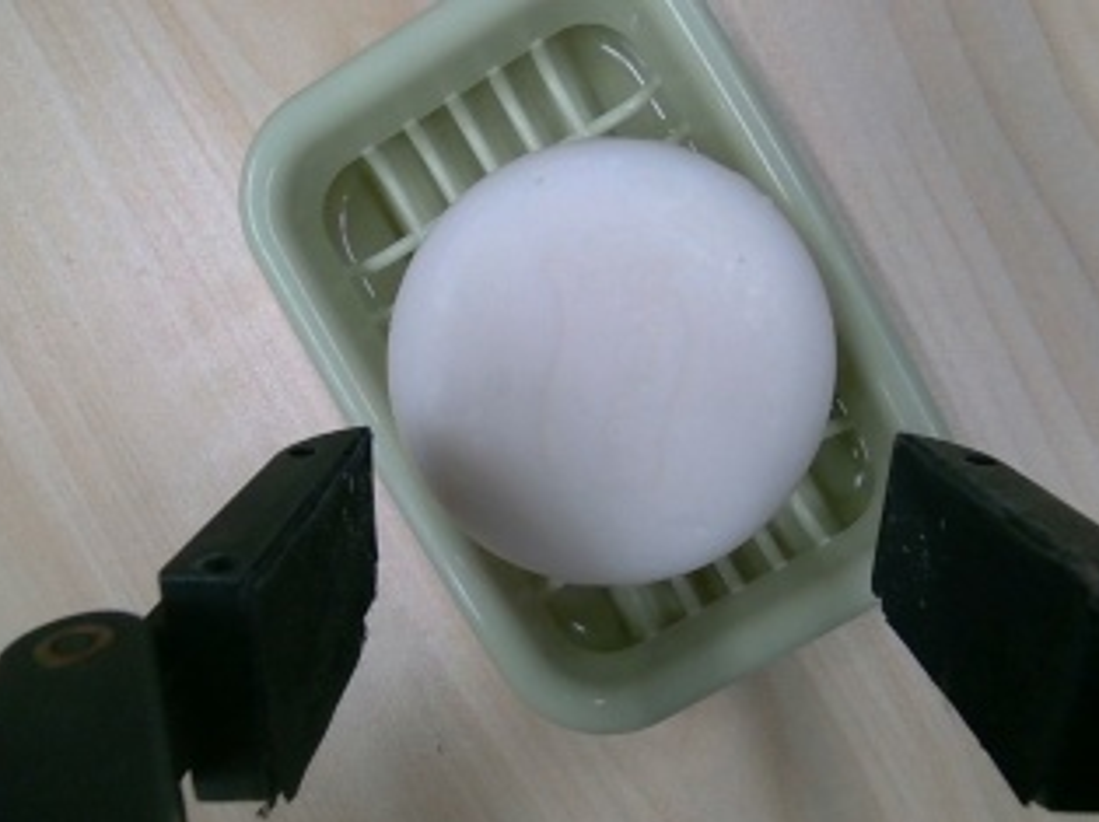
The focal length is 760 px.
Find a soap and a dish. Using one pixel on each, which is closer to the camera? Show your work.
Soap: pixel (610, 358), depth ≈ 10.4 cm
Dish: pixel (306, 159), depth ≈ 12.7 cm
Depths: 10.4 < 12.7
Answer: soap
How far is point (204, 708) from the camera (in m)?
0.067
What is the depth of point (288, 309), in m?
0.129
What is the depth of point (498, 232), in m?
0.104
